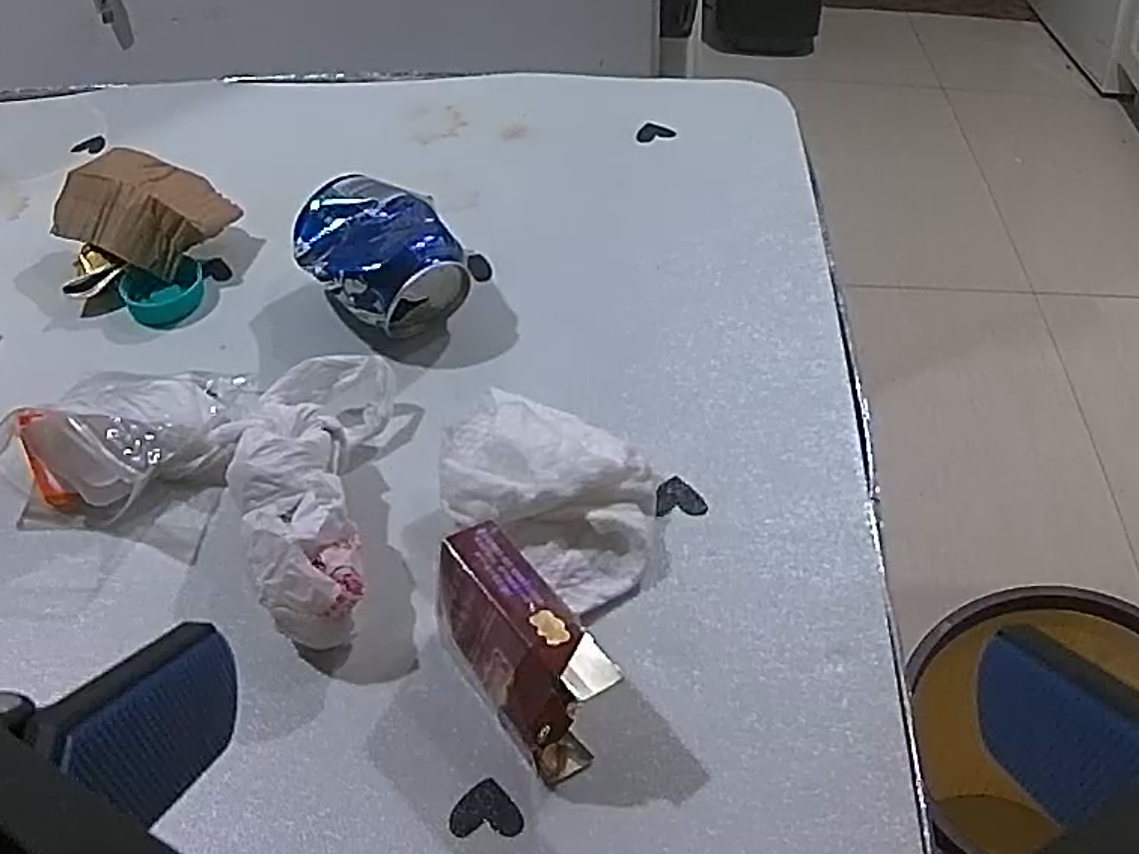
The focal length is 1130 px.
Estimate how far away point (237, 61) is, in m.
1.15
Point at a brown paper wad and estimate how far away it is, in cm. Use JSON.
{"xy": [139, 210], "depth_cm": 61.6}
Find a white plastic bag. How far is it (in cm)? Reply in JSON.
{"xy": [294, 496], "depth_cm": 46.0}
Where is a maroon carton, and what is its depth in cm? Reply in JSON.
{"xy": [520, 649], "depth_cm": 39.3}
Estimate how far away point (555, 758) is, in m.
0.40
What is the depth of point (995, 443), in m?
1.60
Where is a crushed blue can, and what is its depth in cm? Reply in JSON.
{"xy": [380, 258], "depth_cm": 56.8}
